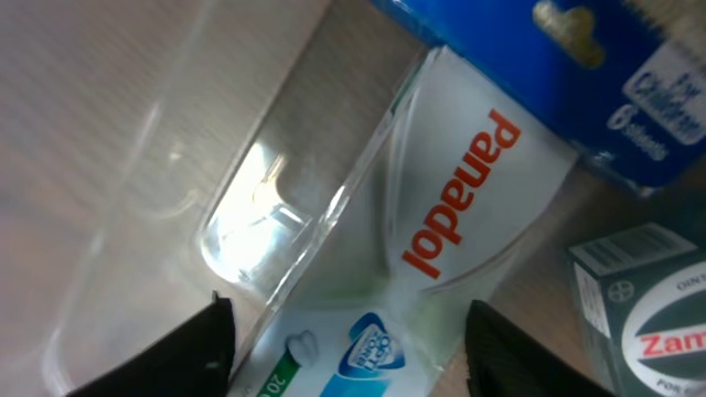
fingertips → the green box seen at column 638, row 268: 0.10 metres
